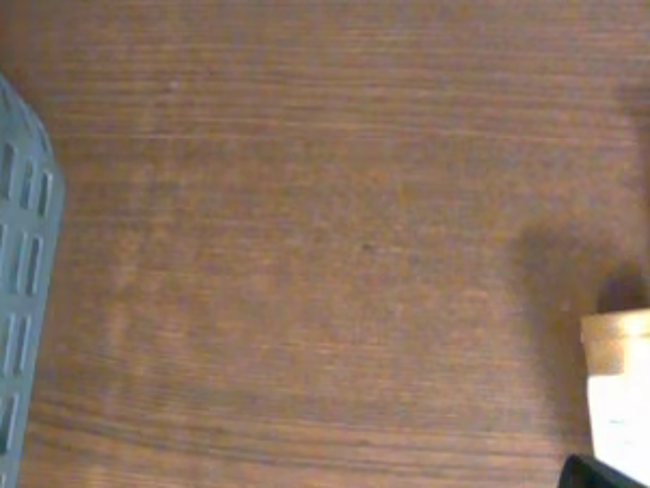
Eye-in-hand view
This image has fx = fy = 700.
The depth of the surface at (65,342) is 35.5 centimeters.
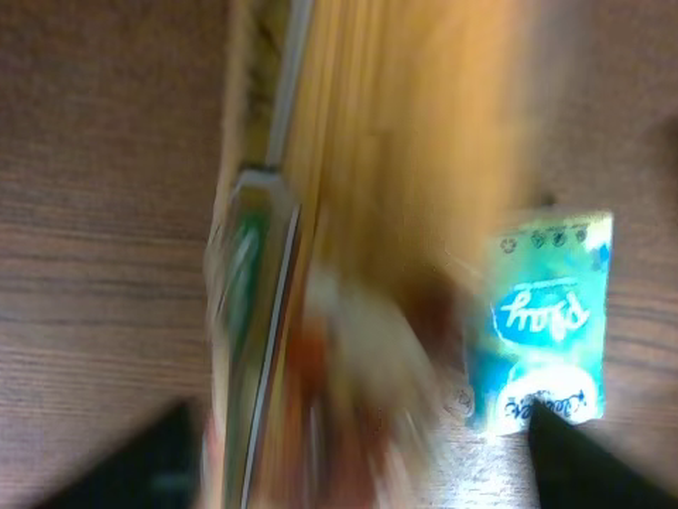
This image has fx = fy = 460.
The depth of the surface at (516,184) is 16.9 centimeters.
